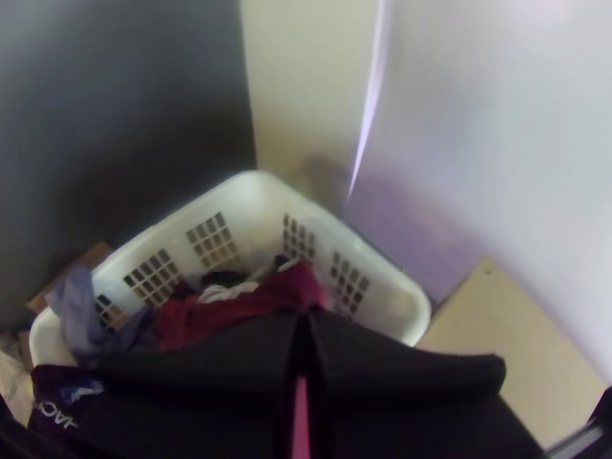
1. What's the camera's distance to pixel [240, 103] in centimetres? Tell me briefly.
Maybe 103.3cm.
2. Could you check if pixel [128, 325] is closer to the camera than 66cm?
Yes.
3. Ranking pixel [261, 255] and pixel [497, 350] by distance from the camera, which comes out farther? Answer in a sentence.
I'd go with pixel [261, 255].
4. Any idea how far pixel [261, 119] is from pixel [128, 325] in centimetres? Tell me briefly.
Straight line: 86.8cm.
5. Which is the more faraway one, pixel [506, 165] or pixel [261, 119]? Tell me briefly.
Pixel [261, 119], I'd say.
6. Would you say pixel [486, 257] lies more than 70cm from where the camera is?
No.
